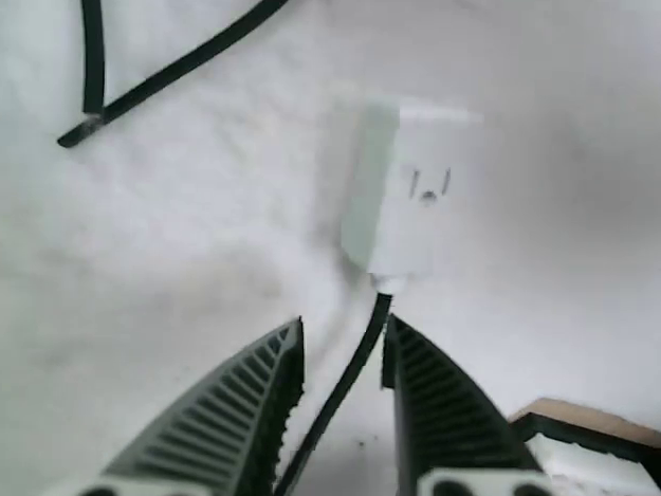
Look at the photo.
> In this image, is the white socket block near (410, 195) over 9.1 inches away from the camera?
no
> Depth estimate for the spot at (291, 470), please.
approx. 7.5 inches
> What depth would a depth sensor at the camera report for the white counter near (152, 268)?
approx. 6.6 inches
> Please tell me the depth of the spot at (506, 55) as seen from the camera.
approx. 5.5 inches
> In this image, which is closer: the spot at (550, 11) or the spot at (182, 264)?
the spot at (550, 11)
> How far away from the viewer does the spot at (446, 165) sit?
approx. 5.9 inches
